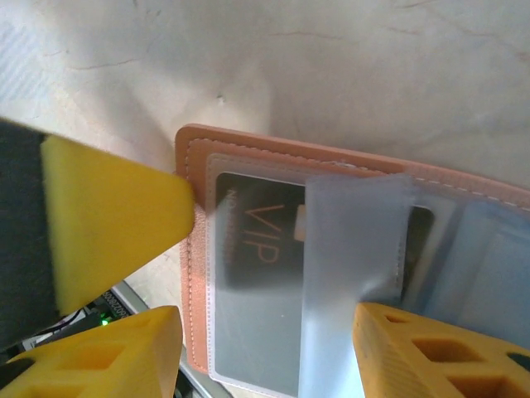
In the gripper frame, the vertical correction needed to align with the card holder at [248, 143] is 48 mm up.
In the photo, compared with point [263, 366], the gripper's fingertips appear higher.
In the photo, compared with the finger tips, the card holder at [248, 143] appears higher.
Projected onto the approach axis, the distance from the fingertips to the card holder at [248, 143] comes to 15 mm.
